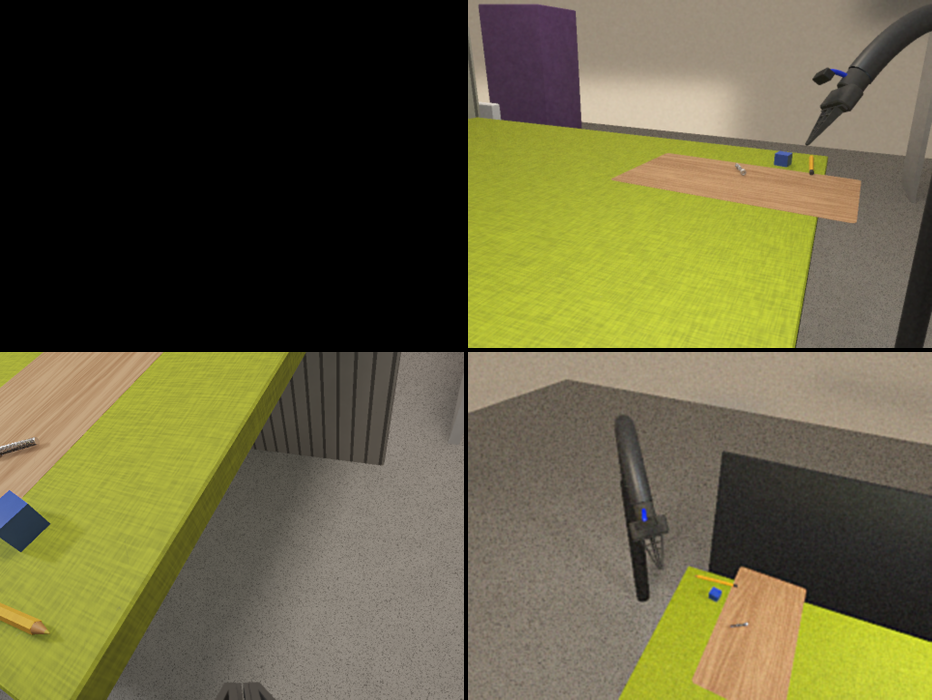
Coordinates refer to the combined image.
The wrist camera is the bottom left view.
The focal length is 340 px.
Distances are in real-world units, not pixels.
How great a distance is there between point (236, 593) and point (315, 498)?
488 millimetres

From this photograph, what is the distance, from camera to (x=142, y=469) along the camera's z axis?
266 mm

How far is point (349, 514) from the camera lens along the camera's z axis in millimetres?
1258

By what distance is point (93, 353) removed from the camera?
428 mm

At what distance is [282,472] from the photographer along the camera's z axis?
1.460 meters

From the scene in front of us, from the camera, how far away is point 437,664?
924 mm

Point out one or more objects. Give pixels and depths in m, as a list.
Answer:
- block [13,521]: 0.232 m
- bolt [12,447]: 0.323 m

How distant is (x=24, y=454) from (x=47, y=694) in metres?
0.245

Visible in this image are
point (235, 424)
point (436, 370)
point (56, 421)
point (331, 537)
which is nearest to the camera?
point (235, 424)

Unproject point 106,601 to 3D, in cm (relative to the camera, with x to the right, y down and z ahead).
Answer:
(-7.6, 4.6, 20.1)

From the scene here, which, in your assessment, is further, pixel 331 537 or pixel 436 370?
pixel 436 370

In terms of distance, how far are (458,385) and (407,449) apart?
0.435 m

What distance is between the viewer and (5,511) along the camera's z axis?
0.237 metres

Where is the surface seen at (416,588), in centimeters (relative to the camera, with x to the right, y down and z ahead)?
(55.7, 18.9, 105.1)

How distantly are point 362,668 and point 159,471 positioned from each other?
0.927m

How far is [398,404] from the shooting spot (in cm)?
152.6

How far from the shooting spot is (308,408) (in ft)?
4.189
